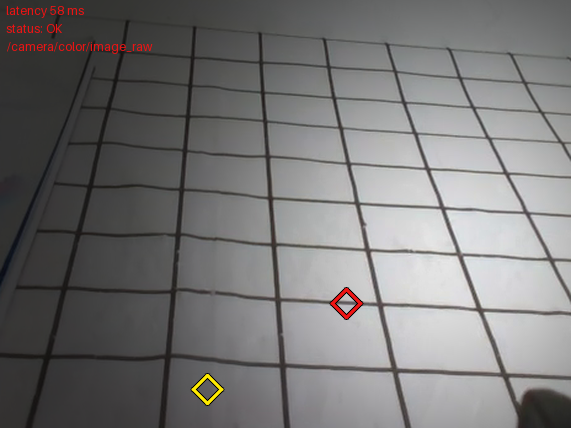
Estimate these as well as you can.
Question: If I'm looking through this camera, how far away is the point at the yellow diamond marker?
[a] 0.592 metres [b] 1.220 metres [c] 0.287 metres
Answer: c

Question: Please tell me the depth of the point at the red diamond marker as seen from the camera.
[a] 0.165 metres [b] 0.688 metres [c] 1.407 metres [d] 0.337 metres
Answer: d

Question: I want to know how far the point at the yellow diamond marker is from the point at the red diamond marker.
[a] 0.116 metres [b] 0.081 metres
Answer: b

